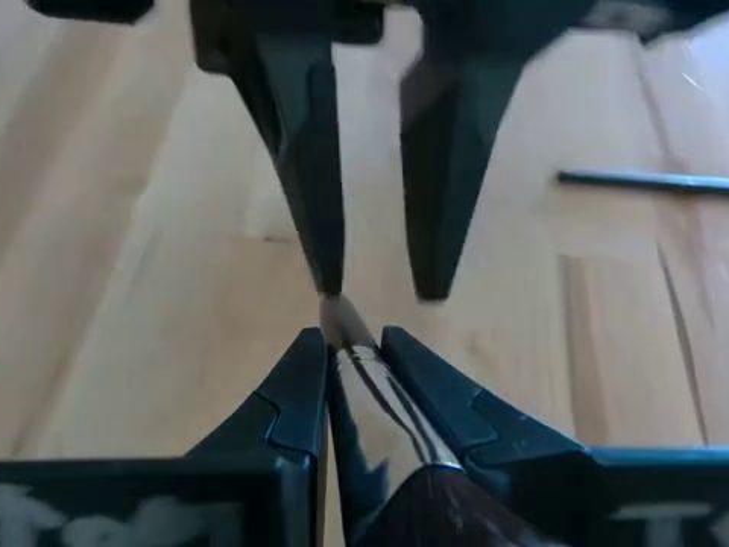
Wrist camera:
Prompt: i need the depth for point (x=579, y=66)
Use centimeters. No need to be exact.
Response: 27 cm

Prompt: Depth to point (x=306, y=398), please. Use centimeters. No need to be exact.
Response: 7 cm

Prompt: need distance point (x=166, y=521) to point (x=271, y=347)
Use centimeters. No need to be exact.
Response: 15 cm

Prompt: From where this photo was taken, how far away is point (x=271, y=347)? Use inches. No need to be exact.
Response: 7 in

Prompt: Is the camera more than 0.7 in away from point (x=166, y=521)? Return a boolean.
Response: true

